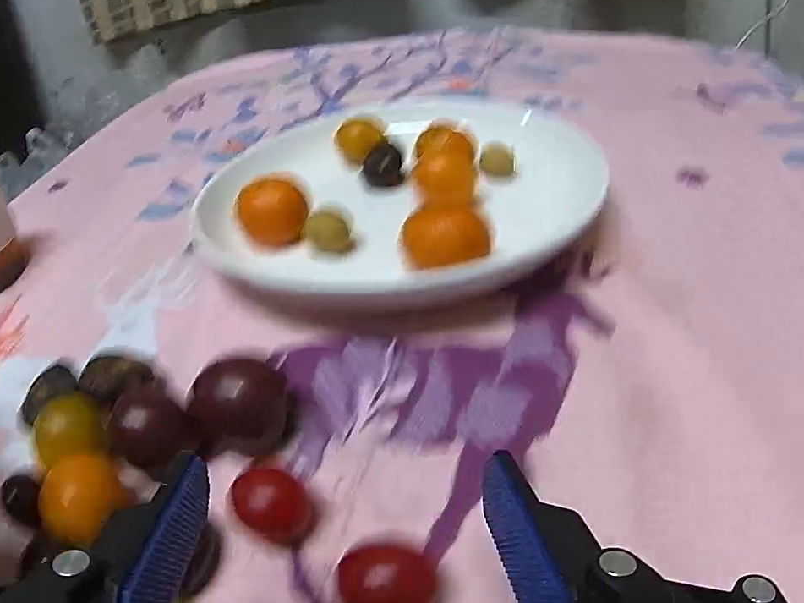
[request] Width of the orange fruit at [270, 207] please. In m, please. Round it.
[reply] approx. 0.04 m
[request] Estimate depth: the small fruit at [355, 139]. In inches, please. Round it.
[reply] approx. 14 in
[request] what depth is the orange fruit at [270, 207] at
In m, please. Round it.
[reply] approx. 0.29 m
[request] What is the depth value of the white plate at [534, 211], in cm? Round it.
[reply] approx. 29 cm
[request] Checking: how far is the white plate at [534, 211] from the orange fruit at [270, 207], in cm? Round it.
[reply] approx. 15 cm
